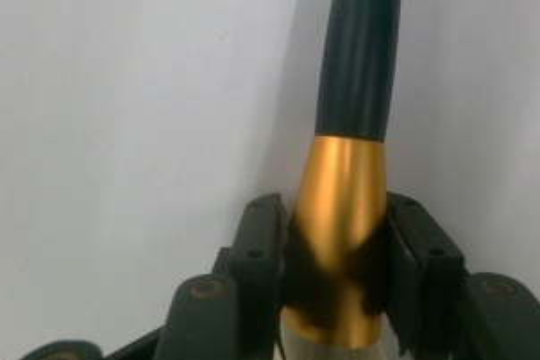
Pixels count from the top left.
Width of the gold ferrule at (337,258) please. Around 2.0 centimetres across.
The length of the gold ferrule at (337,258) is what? Around 4.1 centimetres, longest side.
